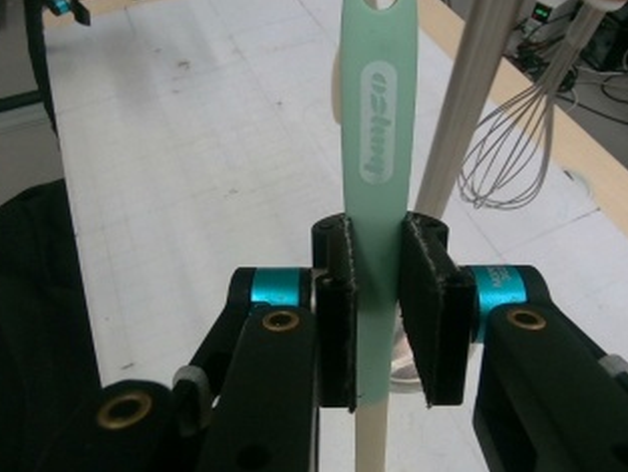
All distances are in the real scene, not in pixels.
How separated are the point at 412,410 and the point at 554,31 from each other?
1.752 m

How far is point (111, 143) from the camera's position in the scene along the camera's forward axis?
1.695 feet

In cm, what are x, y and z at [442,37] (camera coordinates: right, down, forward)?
(18.5, -28.6, 61.7)

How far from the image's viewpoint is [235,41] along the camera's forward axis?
619 millimetres

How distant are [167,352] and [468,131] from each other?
30.3cm

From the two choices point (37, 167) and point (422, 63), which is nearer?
point (422, 63)

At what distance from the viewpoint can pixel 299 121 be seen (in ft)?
1.729

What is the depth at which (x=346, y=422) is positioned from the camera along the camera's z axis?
13.40 inches

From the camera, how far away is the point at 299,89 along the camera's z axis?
1.833 feet

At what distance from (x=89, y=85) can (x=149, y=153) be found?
0.162 meters

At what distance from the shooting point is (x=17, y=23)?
1.765 m

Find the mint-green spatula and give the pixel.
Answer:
(386, 145)

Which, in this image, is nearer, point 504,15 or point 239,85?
point 504,15

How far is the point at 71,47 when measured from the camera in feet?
2.043

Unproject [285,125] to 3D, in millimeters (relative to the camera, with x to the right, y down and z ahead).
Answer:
(-33, -132, 523)

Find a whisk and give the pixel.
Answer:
[516,145]

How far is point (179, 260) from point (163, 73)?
29.5cm

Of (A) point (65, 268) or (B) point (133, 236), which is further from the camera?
(A) point (65, 268)

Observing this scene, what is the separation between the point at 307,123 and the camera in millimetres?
525
